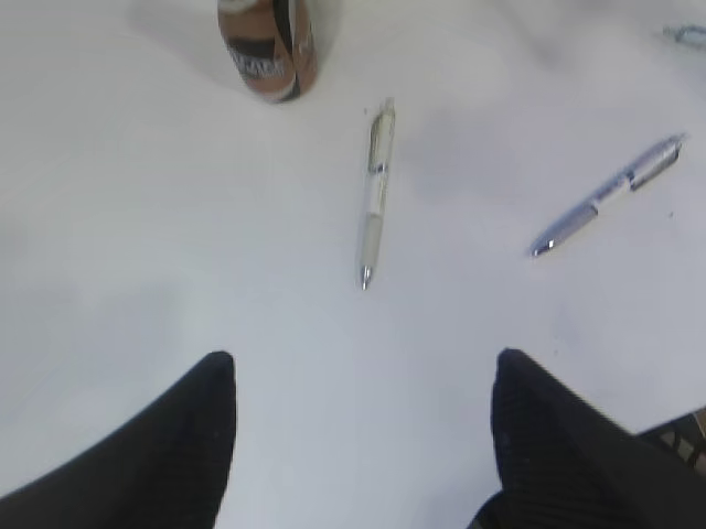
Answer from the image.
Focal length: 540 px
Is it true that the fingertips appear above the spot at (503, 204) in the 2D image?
No.
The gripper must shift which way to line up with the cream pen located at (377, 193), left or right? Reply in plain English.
In the photo, the cream pen located at (377, 193) is found to the right of the gripper.
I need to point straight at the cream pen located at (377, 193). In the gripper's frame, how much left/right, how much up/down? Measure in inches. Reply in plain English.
In the end effector's frame, pointing the fingers straight at the cream pen located at (377, 193) calls for a shift of 0.5in right and 1.2in down.
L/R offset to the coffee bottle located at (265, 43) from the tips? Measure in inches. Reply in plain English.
The left/right gap between the gripper fingers and the coffee bottle located at (265, 43) measures 2.3in left.
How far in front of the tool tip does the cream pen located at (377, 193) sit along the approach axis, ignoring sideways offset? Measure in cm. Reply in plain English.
The approach depth from the fingertips to the cream pen located at (377, 193) is about 27.4cm.
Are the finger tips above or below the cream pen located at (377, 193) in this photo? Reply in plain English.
In the photo, the finger tips are below the cream pen located at (377, 193).
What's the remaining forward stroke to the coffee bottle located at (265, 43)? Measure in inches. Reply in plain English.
To be level with the coffee bottle located at (265, 43), the gripper must still advance 10.0in.
